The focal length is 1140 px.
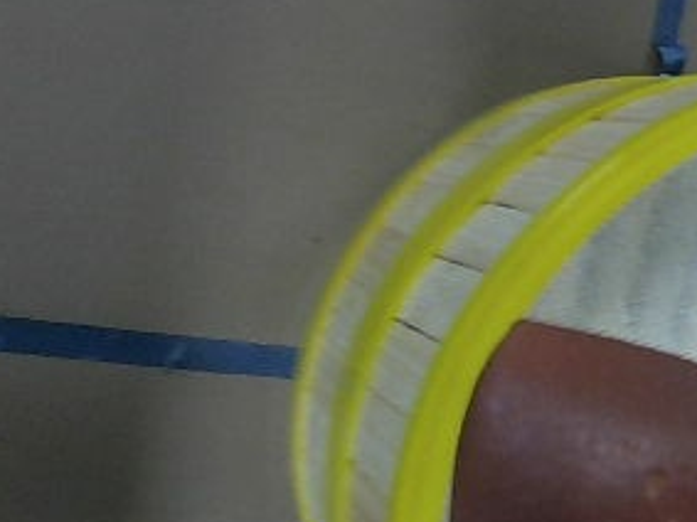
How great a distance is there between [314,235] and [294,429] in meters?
0.06

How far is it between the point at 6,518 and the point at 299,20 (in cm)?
16.8

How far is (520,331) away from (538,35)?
8.62 inches

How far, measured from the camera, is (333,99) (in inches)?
13.75

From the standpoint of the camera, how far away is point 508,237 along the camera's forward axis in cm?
25.4

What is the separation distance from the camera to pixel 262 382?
355 millimetres

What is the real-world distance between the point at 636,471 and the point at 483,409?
2.3 cm

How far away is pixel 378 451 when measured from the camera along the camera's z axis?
0.867 ft

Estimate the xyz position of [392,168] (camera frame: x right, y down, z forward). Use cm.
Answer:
(1.4, -2.9, 35.6)

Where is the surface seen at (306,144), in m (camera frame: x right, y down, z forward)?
(-0.012, -0.035, 0.349)

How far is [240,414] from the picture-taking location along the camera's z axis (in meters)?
0.35

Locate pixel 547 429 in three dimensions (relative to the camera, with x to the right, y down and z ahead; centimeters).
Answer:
(2.6, 2.2, 14.6)

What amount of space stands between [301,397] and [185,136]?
84mm

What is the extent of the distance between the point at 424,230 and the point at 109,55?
10.7 centimetres

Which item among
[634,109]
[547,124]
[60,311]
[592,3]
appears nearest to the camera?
[634,109]

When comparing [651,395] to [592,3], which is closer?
[651,395]

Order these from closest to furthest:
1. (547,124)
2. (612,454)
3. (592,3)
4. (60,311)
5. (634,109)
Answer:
(612,454) < (634,109) < (547,124) < (60,311) < (592,3)

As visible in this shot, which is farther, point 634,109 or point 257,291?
point 257,291

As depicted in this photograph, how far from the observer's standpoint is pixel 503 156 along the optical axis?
29.9 cm

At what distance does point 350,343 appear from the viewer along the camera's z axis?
0.31m

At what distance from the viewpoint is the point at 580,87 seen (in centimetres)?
35.4

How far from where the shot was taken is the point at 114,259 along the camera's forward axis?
0.34 metres

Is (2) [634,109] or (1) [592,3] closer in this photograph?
(2) [634,109]
